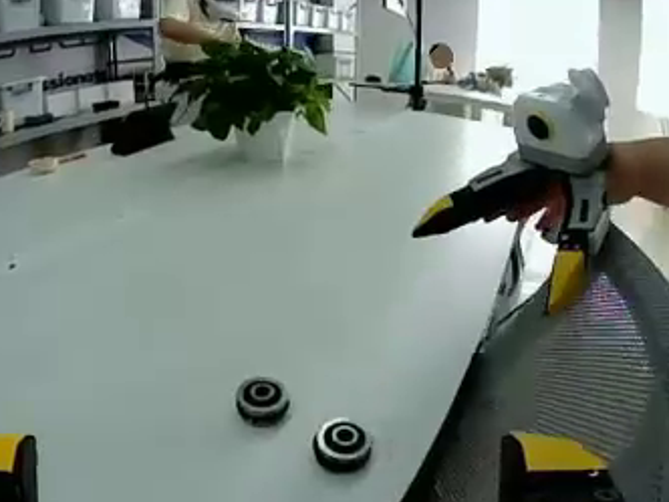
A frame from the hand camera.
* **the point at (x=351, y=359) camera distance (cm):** 40.5
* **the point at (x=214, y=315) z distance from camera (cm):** 45.6
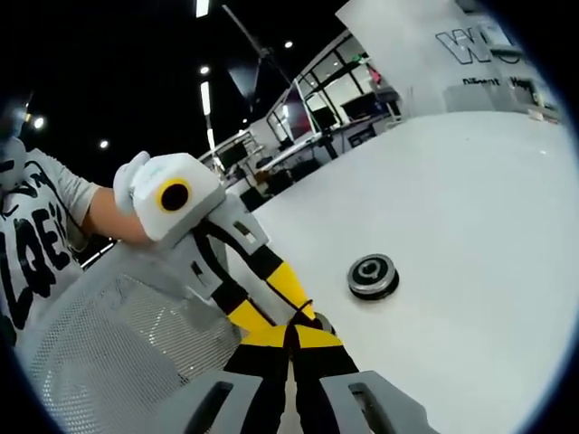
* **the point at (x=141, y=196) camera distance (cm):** 10.3
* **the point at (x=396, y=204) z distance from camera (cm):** 22.4
